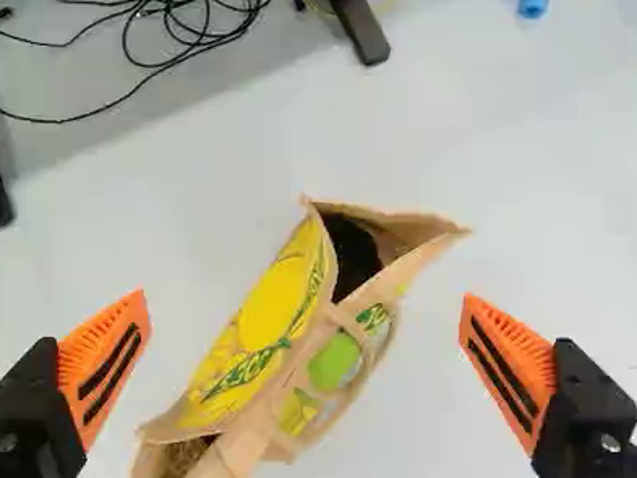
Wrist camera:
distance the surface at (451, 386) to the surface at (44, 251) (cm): 83
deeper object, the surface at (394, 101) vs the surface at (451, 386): surface at (394, 101)
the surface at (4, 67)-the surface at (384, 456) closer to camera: surface at (384, 456)
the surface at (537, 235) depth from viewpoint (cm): 79
